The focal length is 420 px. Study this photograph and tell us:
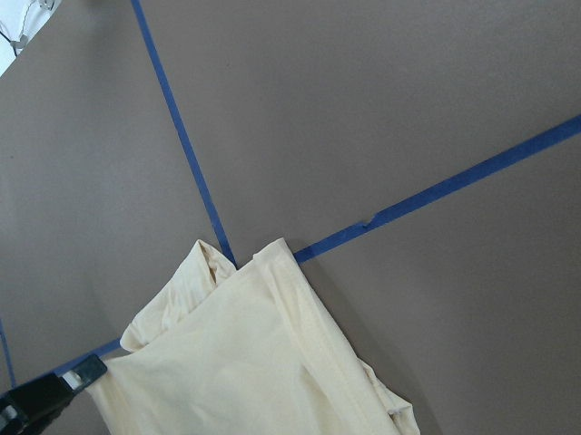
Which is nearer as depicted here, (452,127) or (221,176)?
(452,127)

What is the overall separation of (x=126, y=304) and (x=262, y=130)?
238 millimetres

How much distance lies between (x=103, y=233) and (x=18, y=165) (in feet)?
0.63

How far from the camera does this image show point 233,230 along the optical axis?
37.3cm

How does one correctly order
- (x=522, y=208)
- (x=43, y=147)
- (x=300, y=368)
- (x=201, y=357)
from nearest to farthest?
1. (x=522, y=208)
2. (x=300, y=368)
3. (x=201, y=357)
4. (x=43, y=147)

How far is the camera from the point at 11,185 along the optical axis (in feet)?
1.82

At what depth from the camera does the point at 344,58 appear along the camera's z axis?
1.056 feet

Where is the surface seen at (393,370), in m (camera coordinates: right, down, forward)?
(0.074, 0.111, 0.303)

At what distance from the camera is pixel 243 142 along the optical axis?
1.210 feet

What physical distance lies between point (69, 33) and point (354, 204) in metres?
0.42

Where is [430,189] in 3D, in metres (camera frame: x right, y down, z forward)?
(0.096, -0.018, 0.290)

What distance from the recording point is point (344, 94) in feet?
1.05

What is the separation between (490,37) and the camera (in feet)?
0.89

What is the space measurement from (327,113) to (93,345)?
0.36m

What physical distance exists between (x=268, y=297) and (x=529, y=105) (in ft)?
0.77

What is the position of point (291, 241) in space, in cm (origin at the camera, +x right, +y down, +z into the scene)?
(0.0, 2.1, 34.4)

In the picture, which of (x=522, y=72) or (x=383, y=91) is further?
(x=383, y=91)

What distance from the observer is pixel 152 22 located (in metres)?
0.43

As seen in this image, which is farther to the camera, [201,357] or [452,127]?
[201,357]

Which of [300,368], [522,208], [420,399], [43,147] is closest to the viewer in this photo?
[522,208]

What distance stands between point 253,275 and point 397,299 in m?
0.12

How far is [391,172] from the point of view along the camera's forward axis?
303 mm

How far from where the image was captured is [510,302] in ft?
0.87
